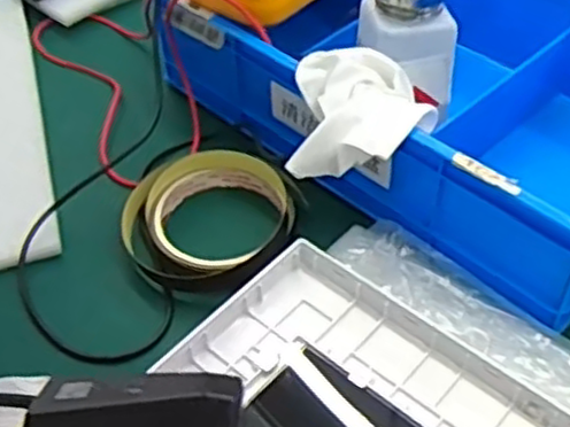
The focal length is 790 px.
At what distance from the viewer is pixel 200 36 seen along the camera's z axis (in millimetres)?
524

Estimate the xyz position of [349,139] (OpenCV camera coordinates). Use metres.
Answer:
(0.035, -0.040, 0.425)

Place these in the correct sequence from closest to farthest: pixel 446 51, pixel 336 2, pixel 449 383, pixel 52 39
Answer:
pixel 449 383
pixel 446 51
pixel 336 2
pixel 52 39

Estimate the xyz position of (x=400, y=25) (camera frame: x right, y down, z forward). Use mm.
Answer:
(67, -109, 460)

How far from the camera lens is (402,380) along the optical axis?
0.402 m

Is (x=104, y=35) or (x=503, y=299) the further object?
(x=104, y=35)

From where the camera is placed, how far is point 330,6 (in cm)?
52.5

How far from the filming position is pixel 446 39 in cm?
46.2

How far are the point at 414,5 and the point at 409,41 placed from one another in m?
0.021

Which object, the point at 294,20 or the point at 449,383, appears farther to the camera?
the point at 294,20

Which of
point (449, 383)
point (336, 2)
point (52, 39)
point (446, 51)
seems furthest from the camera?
point (52, 39)

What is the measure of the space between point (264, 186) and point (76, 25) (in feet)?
0.817

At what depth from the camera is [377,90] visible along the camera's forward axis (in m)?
0.445

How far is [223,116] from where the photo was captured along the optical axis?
0.557 metres

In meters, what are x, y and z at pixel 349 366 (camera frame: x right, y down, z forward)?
(0.033, 0.079, 0.408)

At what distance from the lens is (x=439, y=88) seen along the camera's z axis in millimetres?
478

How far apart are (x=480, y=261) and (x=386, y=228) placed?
5.7 centimetres

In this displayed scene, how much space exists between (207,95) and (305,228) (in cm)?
13.8

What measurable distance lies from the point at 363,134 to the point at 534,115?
17.6 cm

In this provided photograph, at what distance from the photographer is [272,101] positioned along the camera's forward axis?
0.511 meters

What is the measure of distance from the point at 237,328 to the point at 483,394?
0.431 feet

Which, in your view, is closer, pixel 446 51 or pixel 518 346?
pixel 518 346

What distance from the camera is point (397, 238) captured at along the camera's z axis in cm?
45.4
